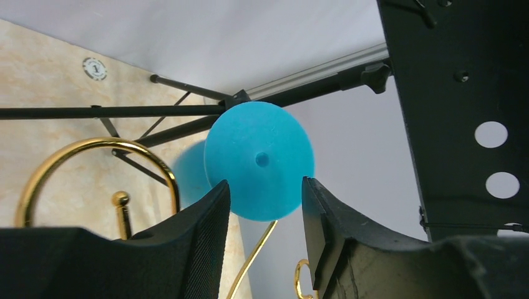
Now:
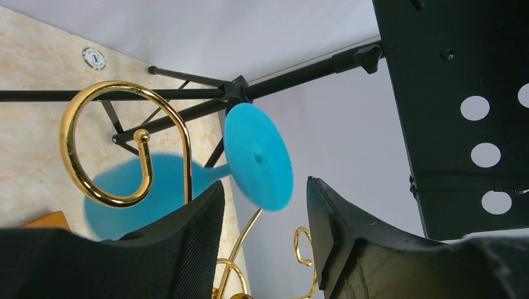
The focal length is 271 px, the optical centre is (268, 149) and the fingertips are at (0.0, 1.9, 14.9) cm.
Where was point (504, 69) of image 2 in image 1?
[524, 94]
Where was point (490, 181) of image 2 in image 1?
[507, 212]
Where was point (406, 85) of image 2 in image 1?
[416, 108]
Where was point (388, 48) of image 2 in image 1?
[397, 68]
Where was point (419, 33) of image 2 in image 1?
[431, 53]
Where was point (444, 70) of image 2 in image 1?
[457, 92]
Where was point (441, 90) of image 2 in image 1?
[454, 114]
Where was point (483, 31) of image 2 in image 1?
[501, 52]
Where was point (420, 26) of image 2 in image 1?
[431, 45]
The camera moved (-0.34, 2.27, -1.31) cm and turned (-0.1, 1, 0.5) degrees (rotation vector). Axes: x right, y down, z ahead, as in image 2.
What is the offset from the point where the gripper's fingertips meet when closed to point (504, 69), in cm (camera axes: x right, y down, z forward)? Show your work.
Match in image 1: (524, 94)
Lens distortion: small
Corrected for the turn = (524, 94) rotated by (0.1, -1, -0.5) degrees = (515, 92)
Shift in y = 92 − 69 = 23 px
Pixels from centre = 92 − 149 = -57 px
Depth = (focal length × move down − pixels from centre × move ahead) / shift = (271 × 2.27 − (-57) × (-1.31)) / 23 = (615.17 − 74.67) / 23 = 540.5 / 23 = 23.5 cm
Right of the camera ≈ 20.8 cm
Down from the camera ≈ -7.1 cm
From the fingertips = (right, down, depth) − fingertips = (20.8, -7.1, 23.5) − (0.0, 1.9, 14.9) = (20.8, -9.0, 8.6) cm
Between the fingers? no
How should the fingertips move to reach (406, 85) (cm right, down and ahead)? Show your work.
Match in image 1: (416, 108)
Lens distortion: small
Corrected for the turn = (416, 108) rotated by (0.1, -1, -0.5) degrees = (410, 107)
Shift in y = 107 − 85 = 22 px
Pixels from centre = 107 − 149 = -42 px
Depth = (focal length × move down − pixels from centre × move ahead) / shift = (271 × 2.27 − (-42) × (-1.31)) / 22 = (615.17 − 55.02) / 22 = 560.15 / 22 = 25.5 cm
Right of the camera = (x − centre x) × depth / focal length = (406 − 268) × 25.5 / 271 = 13.0 cm
Down from the camera = (y − centre y) × depth / focal length = (85 − 149) × 25.5 / 271 = -6.0 cm
From the fingertips = (right, down, depth) − fingertips = (13.0, -6.0, 25.5) − (0.0, 1.9, 14.9) = (13.0, -7.9, 10.6) cm
Between the fingers? no
